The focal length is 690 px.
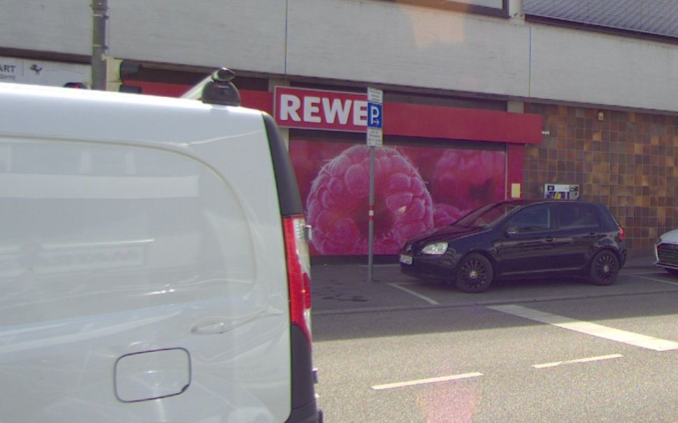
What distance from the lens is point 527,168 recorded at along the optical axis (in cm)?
1523

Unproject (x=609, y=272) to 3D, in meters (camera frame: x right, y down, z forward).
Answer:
(4.69, 1.05, 11.46)

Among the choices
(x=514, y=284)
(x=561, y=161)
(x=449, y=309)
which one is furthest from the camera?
(x=561, y=161)

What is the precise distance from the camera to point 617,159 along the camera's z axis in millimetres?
15895

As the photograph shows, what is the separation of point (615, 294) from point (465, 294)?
8.02 ft

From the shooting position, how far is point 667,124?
16.2 meters

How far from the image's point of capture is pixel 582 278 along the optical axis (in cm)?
1166

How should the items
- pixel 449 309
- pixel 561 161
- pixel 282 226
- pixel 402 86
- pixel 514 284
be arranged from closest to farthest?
pixel 282 226, pixel 449 309, pixel 514 284, pixel 402 86, pixel 561 161

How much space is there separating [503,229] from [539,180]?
4732mm

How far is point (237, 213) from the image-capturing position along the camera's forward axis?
94.3 inches

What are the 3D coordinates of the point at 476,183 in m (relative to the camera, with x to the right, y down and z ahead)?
(3.01, -0.58, 14.93)

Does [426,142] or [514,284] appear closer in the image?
[514,284]

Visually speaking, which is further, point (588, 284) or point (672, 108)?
point (672, 108)

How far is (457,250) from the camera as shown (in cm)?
1069

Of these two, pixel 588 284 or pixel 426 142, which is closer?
pixel 588 284

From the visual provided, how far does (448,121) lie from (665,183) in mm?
6354

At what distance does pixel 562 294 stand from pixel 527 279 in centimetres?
122

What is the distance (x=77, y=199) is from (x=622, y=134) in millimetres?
15734

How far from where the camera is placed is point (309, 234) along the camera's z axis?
247 centimetres

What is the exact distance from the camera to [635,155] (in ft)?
52.4

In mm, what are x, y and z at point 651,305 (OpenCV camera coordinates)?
(4309, 1271, 8997)

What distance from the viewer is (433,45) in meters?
13.9

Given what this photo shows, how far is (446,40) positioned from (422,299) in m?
6.27
